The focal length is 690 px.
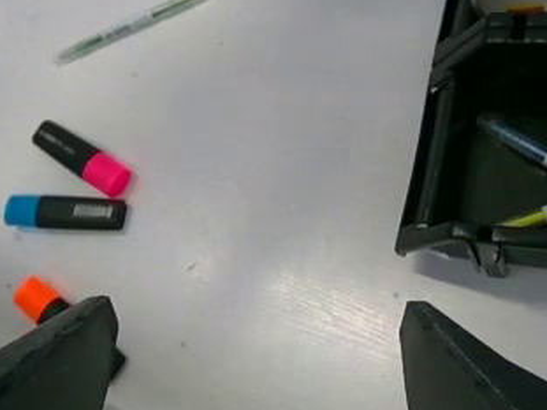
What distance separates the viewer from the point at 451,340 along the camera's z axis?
4.48 inches

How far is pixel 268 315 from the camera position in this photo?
17.71 inches

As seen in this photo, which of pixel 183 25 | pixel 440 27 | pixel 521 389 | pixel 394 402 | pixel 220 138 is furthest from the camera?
pixel 183 25

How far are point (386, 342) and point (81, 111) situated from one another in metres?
0.317

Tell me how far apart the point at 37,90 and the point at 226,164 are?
206mm

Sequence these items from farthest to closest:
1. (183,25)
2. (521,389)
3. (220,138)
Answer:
(183,25) → (220,138) → (521,389)

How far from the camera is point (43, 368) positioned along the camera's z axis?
10.5cm

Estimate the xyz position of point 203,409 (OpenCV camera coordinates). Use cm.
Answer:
(-4.6, 13.3, 44.5)

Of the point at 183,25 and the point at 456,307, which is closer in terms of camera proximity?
the point at 456,307

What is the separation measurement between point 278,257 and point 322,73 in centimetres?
13.8

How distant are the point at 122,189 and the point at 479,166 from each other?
26.2 centimetres

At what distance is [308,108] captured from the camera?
1.611ft

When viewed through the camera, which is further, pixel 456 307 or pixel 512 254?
pixel 456 307

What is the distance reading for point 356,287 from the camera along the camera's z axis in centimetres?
43.4

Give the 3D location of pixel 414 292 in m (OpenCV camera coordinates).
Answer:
(0.086, 0.054, 0.419)

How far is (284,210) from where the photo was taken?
0.472 metres

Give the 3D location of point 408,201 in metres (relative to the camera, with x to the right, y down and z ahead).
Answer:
(0.079, -0.002, 0.404)

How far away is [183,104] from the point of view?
21.01 inches

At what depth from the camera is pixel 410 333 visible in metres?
0.139

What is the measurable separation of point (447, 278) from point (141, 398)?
8.58 inches

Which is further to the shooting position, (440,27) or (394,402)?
(440,27)

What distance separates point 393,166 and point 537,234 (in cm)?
13.4

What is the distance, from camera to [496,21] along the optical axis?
1.236 ft
